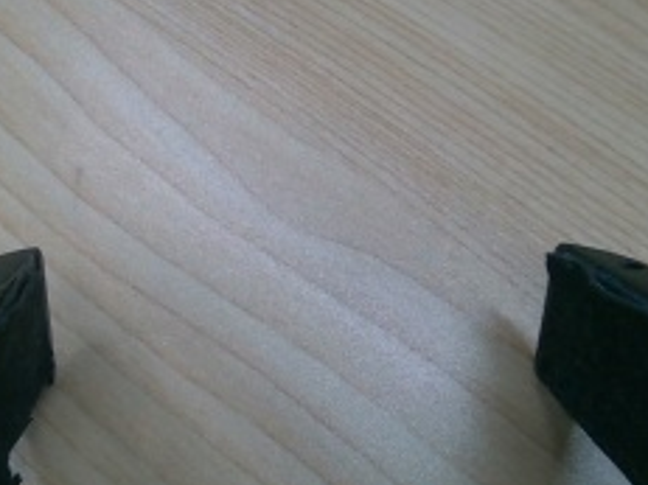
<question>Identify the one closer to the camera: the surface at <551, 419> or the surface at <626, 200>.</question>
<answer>surface at <551, 419></answer>
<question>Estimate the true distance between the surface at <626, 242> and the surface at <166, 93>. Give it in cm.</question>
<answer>9.6</answer>
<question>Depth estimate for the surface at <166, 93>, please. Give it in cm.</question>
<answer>12.8</answer>
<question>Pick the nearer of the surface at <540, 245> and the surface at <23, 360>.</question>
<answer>surface at <23, 360></answer>
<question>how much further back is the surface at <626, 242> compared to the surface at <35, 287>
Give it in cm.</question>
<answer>4.9</answer>
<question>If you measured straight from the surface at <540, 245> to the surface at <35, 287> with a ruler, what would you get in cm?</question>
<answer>9.1</answer>
